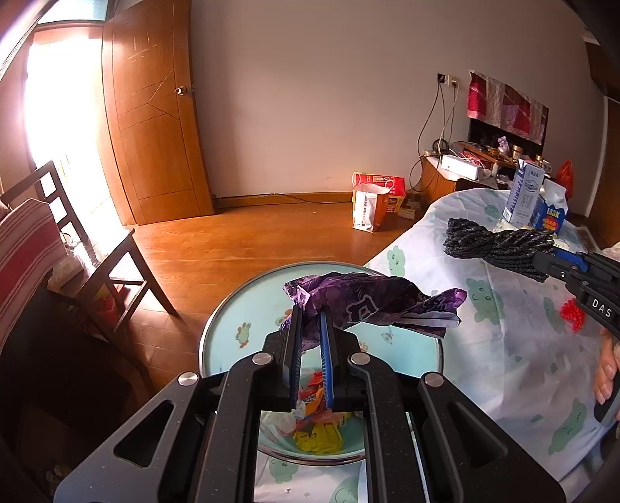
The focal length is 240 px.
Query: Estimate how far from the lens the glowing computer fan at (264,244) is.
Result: not found
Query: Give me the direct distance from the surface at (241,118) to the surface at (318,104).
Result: ~20.5 inches
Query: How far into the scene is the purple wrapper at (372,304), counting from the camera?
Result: ~5.5 inches
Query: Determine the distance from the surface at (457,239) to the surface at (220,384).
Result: ~8.3 inches
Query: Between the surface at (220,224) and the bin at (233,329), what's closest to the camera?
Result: the bin at (233,329)
